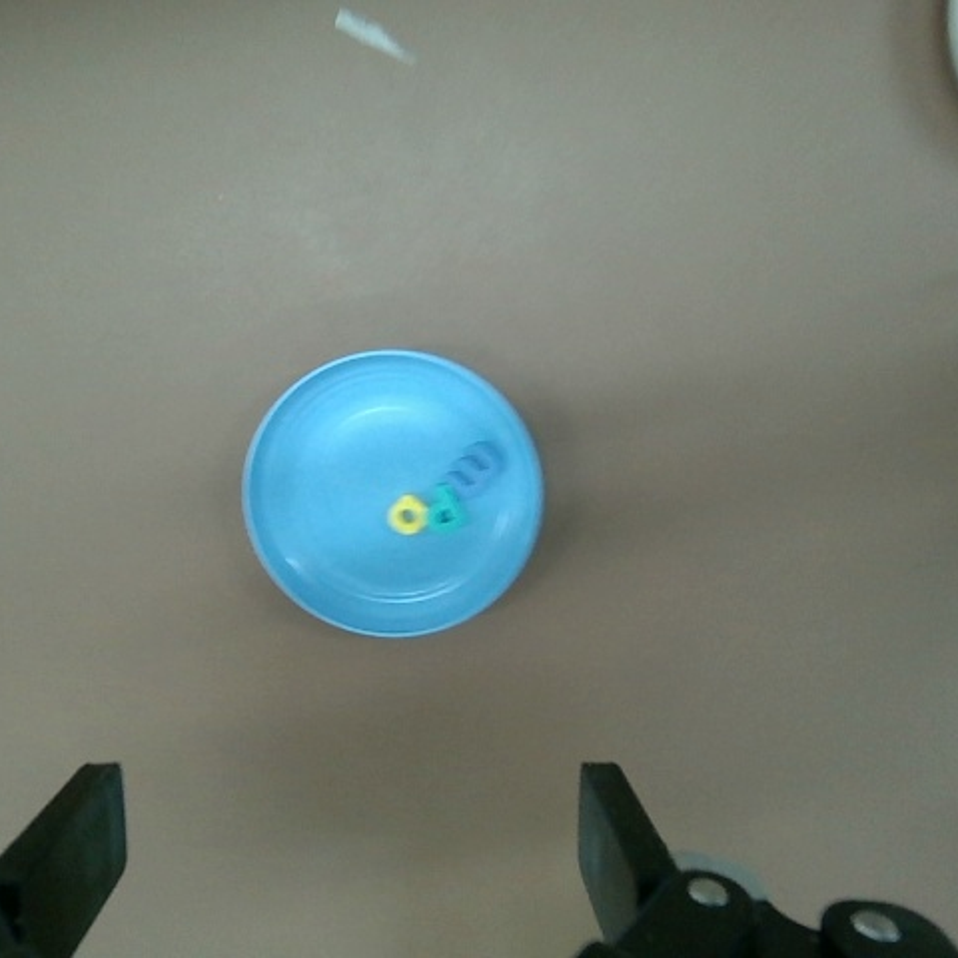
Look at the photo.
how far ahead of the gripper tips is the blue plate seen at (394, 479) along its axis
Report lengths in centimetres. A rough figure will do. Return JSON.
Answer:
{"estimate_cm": 38}
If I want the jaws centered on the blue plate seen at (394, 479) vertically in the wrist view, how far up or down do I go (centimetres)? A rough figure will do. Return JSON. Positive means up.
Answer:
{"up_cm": 3}
